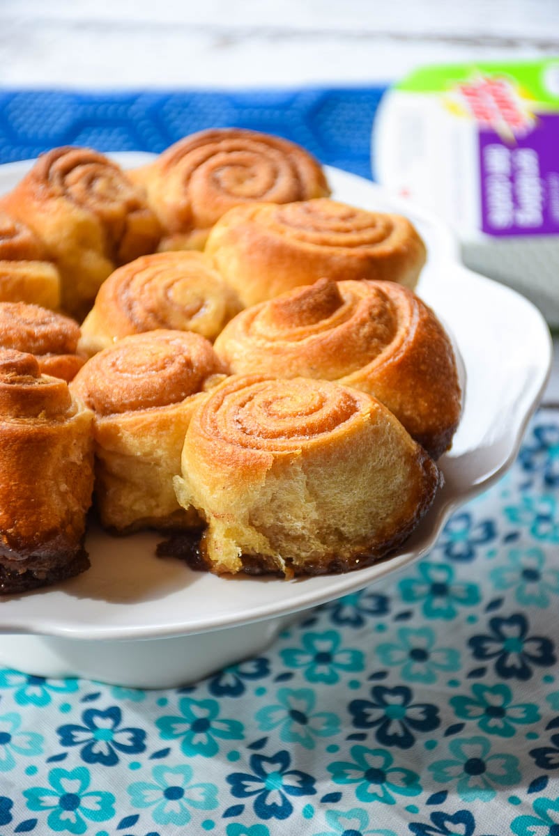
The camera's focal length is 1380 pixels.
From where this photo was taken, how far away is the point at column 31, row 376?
389 mm.
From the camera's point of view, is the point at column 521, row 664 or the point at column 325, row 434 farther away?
It would be the point at column 521, row 664.
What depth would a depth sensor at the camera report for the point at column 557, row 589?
Approximately 469 mm.
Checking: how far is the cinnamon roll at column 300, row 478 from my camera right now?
The camera is 376 mm from the cinnamon roll at column 300, row 478.
